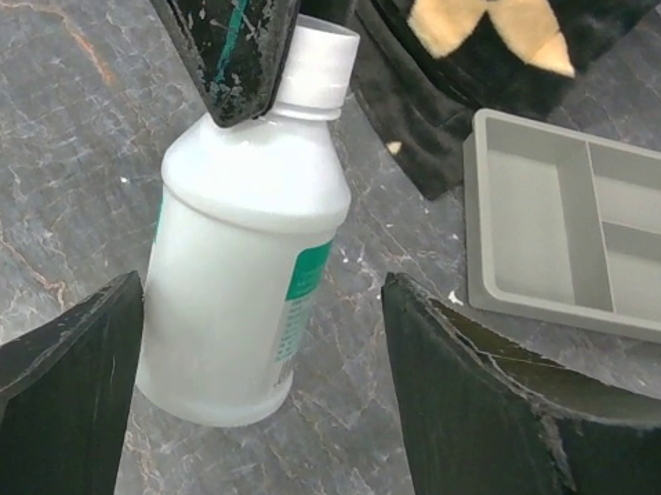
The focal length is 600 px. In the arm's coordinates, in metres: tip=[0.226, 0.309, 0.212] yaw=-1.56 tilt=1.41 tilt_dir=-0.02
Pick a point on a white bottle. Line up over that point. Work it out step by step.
White bottle: pixel (253, 211)
Going straight down, the gripper lands at: (262, 284)
Gap right in the picture ≈ -0.008 m
Gap up in the picture ≈ 0.004 m
Picture right, in the arm's axes = (cos(yaw), sin(yaw)) = (cos(-1.56), sin(-1.56)) = (0.011, -1.000)
Picture up, in the arm's axes = (-sin(yaw), cos(yaw)) = (1.000, 0.011)
Move = gap right × picture right + gap up × picture up = -0.008 × (0.011, -1.000) + 0.004 × (1.000, 0.011) = (0.004, 0.008) m
New position = tip + move = (0.226, 0.309) + (0.004, 0.008) = (0.230, 0.317) m
Length of the move = √(0.004² + 0.008²) = 0.009 m
Lined up before the move (within 0.02 m)? 0.009 < 0.02, so yes
